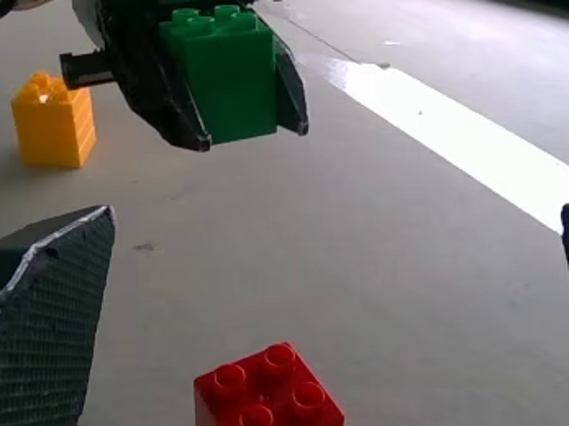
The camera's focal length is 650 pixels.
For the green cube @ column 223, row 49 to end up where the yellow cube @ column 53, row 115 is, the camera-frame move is 3.7 inches left, 0.6 inches down and 4.1 inches forward.
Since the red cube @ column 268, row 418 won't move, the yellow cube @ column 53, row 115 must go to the right in the image to meet it.
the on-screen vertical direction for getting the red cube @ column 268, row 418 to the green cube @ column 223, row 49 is up
